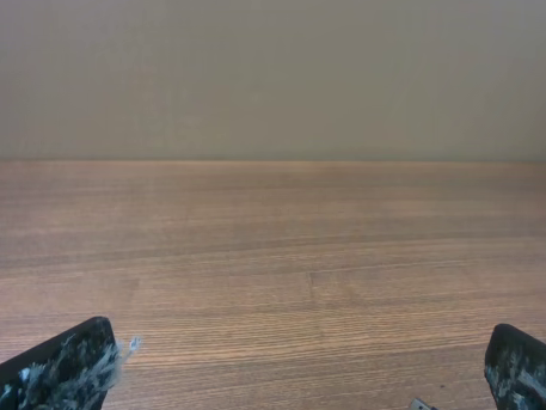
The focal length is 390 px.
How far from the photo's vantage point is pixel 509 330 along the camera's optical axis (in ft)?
0.28

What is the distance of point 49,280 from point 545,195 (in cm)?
65.1

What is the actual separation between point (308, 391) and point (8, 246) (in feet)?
1.12

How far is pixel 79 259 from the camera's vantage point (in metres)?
0.40

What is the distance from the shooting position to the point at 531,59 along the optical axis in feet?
1.93

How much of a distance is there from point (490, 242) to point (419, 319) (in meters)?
0.18

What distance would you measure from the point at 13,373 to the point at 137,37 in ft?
1.82

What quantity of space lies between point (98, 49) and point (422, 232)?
0.49 m

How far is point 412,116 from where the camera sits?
0.63 m

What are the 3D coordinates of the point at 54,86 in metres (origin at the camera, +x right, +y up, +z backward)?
(-0.302, 0.164, -0.561)

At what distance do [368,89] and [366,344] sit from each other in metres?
0.42

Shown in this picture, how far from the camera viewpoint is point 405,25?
555mm

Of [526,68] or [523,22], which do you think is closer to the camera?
[523,22]

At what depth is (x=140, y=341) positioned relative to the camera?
31.5cm

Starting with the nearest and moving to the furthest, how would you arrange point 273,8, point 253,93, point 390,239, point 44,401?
point 44,401 < point 390,239 < point 273,8 < point 253,93

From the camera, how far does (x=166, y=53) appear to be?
0.55 m

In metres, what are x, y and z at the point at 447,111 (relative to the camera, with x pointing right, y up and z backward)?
(0.293, 0.157, -0.625)

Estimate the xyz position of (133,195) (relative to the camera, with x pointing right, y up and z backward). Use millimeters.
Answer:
(-179, 12, -519)

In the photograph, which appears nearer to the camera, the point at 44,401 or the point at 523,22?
the point at 44,401

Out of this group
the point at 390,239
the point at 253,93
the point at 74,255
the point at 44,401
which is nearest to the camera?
the point at 44,401

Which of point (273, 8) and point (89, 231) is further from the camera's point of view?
point (273, 8)

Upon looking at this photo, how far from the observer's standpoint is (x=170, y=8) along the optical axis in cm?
52.6

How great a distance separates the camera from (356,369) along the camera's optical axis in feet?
0.95
